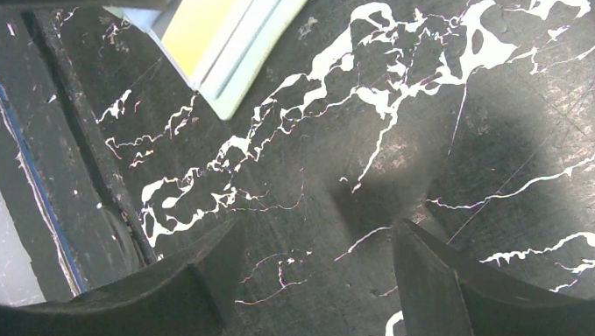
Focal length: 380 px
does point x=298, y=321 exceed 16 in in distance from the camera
No.
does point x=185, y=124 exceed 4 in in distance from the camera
Yes.
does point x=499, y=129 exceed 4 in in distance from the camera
Yes.
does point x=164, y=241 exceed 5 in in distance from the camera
Yes.
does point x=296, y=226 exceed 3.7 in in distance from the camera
Yes.
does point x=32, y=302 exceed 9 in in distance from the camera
Yes.
